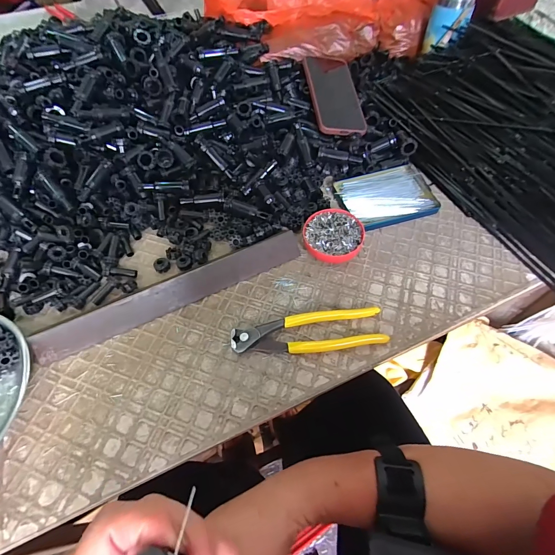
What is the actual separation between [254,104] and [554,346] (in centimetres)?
92.1

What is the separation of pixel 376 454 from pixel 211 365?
0.592 ft

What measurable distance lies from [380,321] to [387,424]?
28.9cm

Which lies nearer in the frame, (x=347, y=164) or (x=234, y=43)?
(x=347, y=164)

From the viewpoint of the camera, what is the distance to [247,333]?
1.154 feet

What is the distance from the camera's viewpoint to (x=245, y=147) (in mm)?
497

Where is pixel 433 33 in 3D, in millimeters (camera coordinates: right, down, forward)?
(286, -450, 601)

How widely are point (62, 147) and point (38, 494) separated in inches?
16.20

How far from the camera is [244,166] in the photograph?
0.515 metres

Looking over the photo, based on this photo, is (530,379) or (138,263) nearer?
(138,263)

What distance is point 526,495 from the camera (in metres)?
0.247

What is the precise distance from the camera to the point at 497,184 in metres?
0.464

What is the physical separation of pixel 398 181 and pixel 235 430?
0.411 m

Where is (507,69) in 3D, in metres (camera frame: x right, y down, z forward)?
(0.367, -0.332, 0.521)

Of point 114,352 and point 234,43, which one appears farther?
point 234,43

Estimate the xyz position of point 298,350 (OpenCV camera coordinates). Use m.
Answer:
(0.023, 0.078, 0.350)

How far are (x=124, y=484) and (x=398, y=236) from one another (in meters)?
0.413

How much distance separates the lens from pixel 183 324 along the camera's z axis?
0.378 m

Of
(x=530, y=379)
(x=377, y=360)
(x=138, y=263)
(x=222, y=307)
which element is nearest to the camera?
(x=377, y=360)

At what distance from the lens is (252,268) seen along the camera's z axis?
411 millimetres

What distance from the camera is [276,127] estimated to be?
0.523m

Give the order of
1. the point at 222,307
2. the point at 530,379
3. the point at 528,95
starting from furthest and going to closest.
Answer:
the point at 530,379 > the point at 528,95 > the point at 222,307

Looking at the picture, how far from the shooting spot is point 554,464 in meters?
0.812
